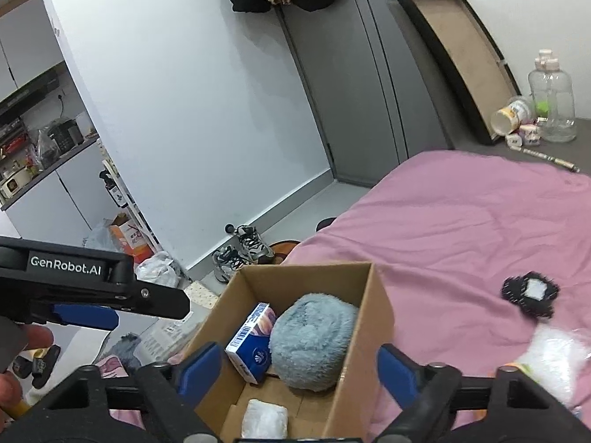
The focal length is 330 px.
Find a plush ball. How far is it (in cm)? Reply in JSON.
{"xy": [310, 339], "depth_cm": 27.8}
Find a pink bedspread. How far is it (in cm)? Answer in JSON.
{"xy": [452, 223], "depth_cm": 42.8}
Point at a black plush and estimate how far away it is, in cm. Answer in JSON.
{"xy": [513, 289], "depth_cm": 29.8}
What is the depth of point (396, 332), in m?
0.334
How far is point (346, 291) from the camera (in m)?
0.316
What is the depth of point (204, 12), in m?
1.018
